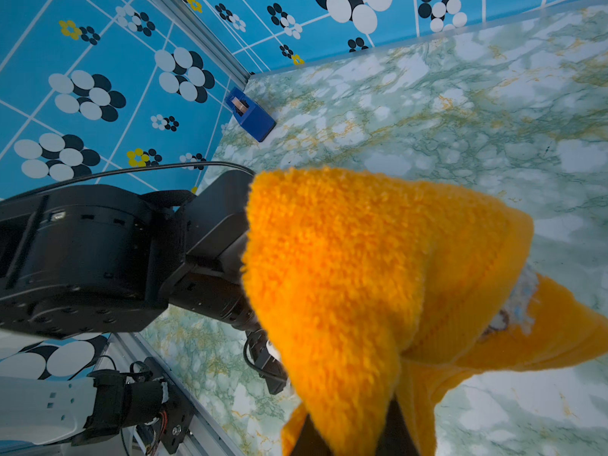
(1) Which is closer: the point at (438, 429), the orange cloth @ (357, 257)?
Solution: Should be the orange cloth @ (357, 257).
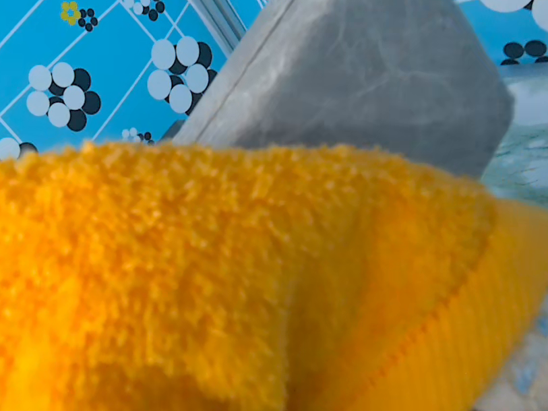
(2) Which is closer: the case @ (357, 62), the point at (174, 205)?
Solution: Should be the point at (174, 205).
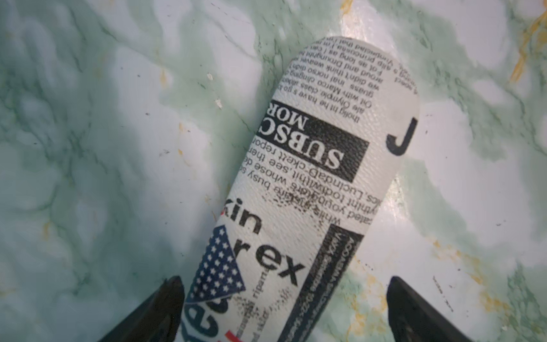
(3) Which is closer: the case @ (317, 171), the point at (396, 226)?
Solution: Should be the case @ (317, 171).
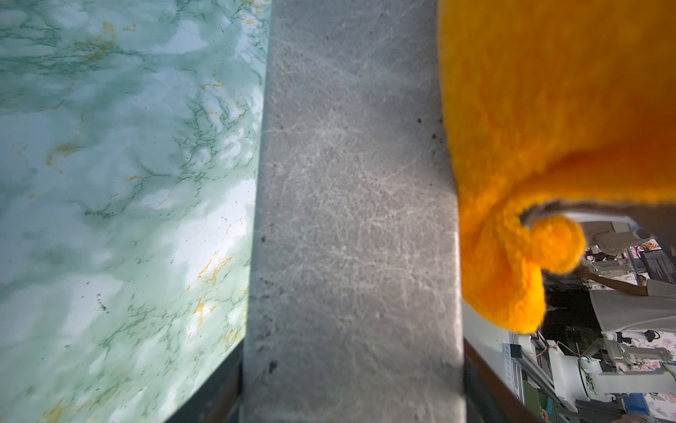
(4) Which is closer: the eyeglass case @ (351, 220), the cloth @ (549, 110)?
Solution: Should be the cloth.
